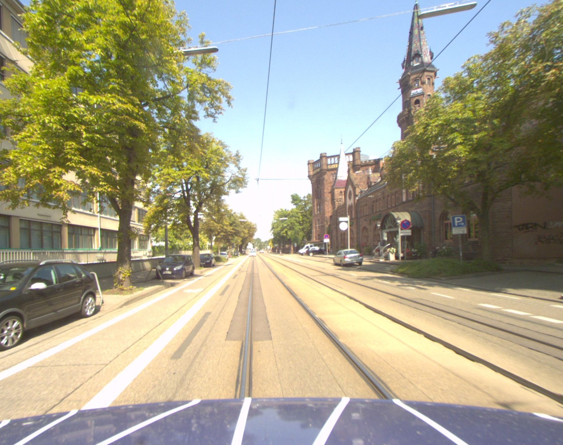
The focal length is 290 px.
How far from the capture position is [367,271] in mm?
21266

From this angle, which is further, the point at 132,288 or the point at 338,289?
the point at 132,288

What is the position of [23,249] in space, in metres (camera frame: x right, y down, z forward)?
(-20.49, 2.02, 20.58)

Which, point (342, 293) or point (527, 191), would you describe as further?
point (527, 191)

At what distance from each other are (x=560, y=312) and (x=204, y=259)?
24.8 meters

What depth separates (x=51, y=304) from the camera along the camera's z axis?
18.1 feet

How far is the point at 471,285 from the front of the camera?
41.3 feet

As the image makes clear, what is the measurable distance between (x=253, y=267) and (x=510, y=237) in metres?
18.5

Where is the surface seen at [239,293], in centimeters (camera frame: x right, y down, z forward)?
(-165, 272, 1073)

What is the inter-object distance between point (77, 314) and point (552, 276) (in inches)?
771

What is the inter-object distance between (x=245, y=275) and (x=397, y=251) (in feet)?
48.0

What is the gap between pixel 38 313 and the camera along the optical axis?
5100mm

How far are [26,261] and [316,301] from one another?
79.1 feet

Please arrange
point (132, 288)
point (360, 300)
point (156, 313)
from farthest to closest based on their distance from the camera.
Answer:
point (132, 288)
point (360, 300)
point (156, 313)

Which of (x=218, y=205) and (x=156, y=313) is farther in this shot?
(x=218, y=205)

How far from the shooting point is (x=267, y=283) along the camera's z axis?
13.9 m

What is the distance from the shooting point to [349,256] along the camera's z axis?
82.4 feet

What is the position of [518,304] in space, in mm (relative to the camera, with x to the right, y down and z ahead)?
(6679, 2374, 8907)

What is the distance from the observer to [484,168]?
14.1m

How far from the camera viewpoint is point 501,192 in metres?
16.0

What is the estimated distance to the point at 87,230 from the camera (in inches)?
1184

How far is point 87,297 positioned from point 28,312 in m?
2.21

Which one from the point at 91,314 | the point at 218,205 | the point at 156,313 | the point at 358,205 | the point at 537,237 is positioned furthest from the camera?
the point at 358,205
